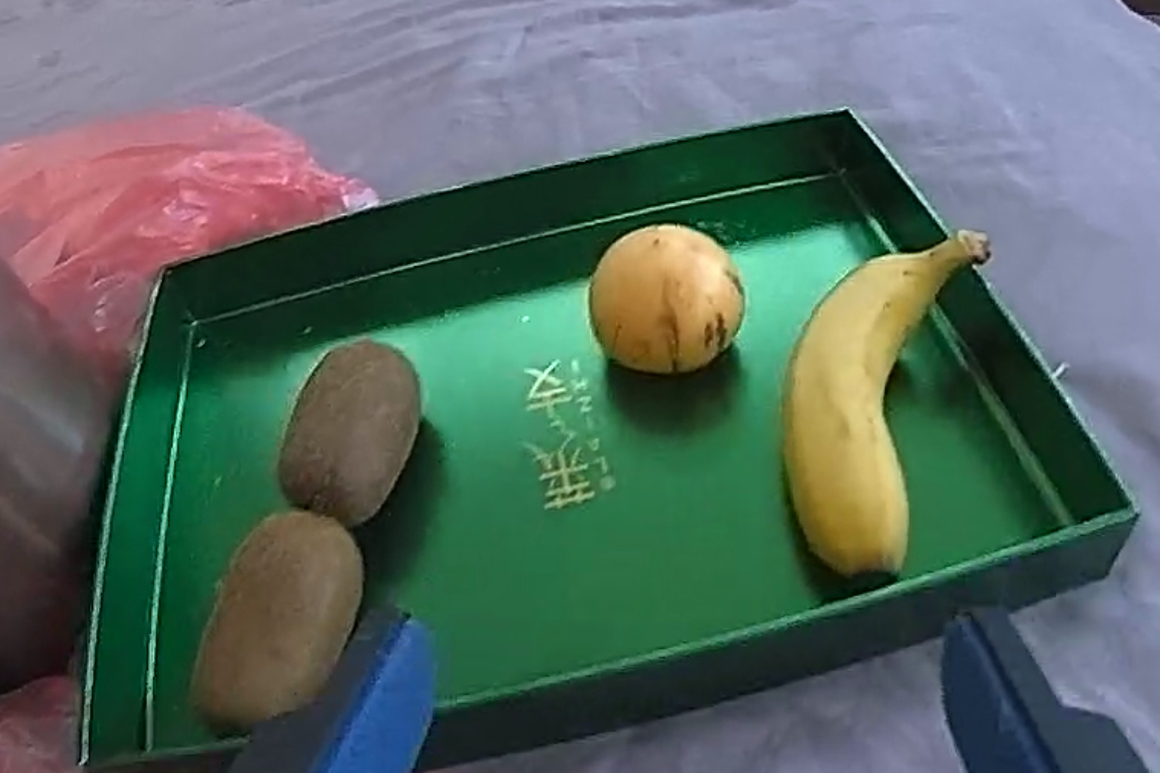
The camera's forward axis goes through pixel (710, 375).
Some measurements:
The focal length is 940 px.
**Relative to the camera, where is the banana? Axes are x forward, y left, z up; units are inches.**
(10.6, -1.9, -0.3)

